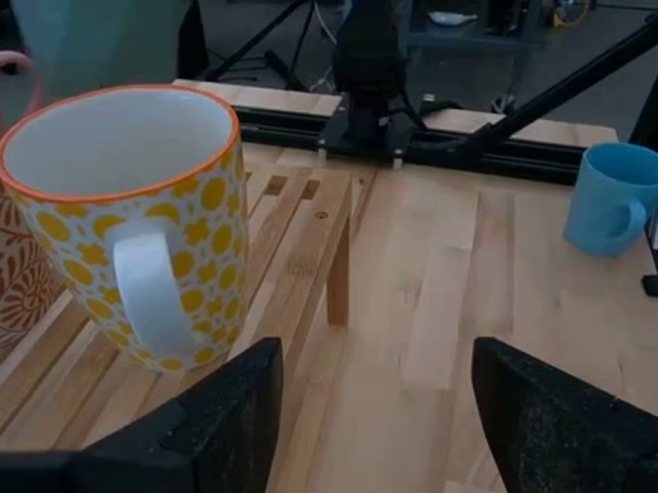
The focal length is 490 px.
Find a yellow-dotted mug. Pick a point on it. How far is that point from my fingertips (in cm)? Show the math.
Where the fingertips would meet: at (385, 362), depth ≈ 11.0 cm
Yellow-dotted mug: at (119, 164), depth ≈ 20.7 cm
Forward = object depth - fingertip depth = 20.7 - 11.0 = 9.7 cm
Right of the fingertips ≈ -10.4 cm
Down from the fingertips ≈ -6.7 cm
Distance = √(forward² + right² + down²) = √(9.7² + (-10.4)² + (-6.7)²) = 15.7 cm
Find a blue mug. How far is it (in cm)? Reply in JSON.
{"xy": [631, 187], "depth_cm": 47.0}
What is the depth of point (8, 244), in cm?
21.4
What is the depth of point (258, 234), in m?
0.30
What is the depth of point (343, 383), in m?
0.42
